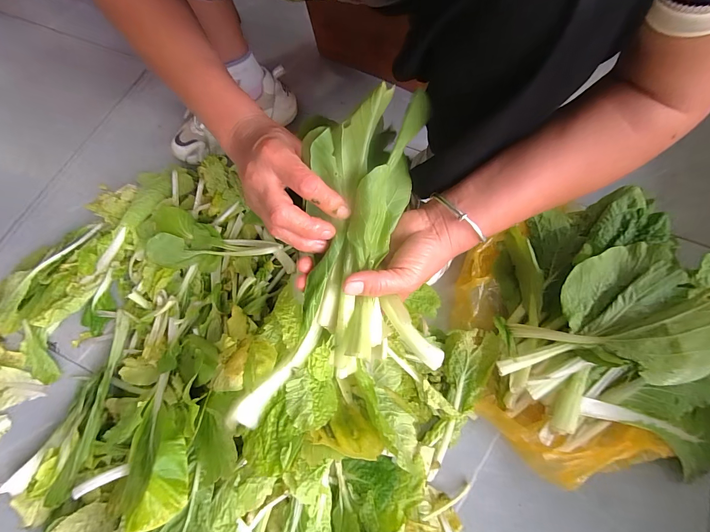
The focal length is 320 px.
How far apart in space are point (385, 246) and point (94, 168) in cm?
67.8

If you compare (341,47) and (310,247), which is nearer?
(310,247)

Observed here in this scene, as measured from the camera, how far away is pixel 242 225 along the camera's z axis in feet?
1.692

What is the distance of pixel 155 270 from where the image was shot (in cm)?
50.7

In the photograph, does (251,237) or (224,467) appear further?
(251,237)

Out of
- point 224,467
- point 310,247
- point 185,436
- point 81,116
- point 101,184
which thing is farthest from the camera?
point 81,116

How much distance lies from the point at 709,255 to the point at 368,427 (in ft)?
1.395

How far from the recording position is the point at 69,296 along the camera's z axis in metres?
0.523

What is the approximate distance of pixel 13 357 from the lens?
0.518m

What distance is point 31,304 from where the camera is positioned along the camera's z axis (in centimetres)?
51.8

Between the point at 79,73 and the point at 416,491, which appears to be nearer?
the point at 416,491

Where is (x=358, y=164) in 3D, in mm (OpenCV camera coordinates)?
(3, -82, 261)

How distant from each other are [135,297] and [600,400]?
675mm

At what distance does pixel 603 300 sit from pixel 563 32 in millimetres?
349

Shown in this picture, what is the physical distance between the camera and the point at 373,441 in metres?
0.387

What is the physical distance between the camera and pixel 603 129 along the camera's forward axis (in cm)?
24.9

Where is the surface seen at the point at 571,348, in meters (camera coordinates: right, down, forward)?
(0.266, 0.101, 0.401)

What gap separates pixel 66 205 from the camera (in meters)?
0.616

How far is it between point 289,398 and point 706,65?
0.446 m

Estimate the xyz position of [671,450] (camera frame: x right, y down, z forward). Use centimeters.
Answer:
(40.3, 23.5, 41.6)

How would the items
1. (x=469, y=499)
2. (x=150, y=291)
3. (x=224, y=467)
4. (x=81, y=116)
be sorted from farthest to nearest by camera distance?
1. (x=81, y=116)
2. (x=150, y=291)
3. (x=469, y=499)
4. (x=224, y=467)

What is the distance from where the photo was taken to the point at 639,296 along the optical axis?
0.383m
